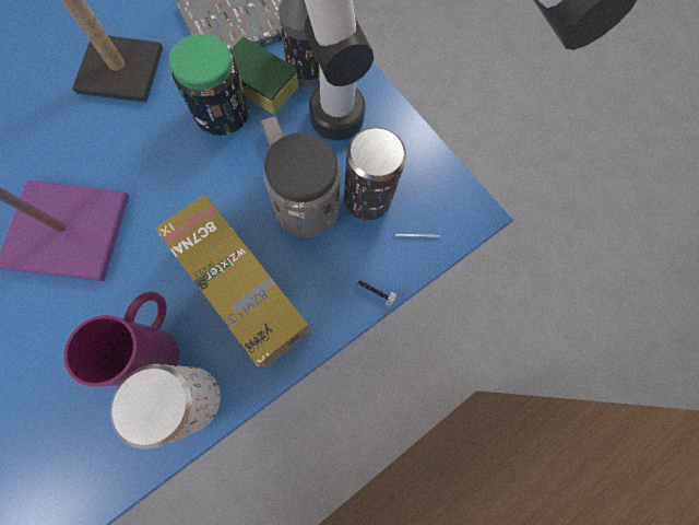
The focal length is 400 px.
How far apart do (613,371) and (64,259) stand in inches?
57.38

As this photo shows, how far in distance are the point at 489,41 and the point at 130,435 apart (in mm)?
1795

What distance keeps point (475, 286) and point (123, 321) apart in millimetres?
1135

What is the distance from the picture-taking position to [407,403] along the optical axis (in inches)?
47.95

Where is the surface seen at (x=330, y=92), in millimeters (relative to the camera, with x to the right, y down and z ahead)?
(-24, -213, 505)

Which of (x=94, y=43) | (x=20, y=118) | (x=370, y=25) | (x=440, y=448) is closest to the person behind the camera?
(x=94, y=43)

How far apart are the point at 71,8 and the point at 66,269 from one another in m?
0.313

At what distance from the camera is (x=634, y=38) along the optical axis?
1646mm

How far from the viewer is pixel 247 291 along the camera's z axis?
1.461 feet

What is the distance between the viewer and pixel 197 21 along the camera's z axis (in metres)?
0.609

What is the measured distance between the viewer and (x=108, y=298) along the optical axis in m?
0.504

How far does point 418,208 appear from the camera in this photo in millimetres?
556

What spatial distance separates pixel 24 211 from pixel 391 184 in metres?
0.410

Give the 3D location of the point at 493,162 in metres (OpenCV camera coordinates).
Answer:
(0.521, -0.363, 1.459)

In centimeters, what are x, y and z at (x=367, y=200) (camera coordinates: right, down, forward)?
(2.2, -7.4, 48.4)

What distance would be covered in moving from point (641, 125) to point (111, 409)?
188.5cm

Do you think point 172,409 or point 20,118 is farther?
point 20,118

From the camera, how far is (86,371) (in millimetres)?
396

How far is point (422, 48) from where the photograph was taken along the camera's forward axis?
62.42 inches

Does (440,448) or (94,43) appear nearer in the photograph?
(94,43)

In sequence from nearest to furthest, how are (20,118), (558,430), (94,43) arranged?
(94,43), (20,118), (558,430)

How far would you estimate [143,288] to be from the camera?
509 millimetres
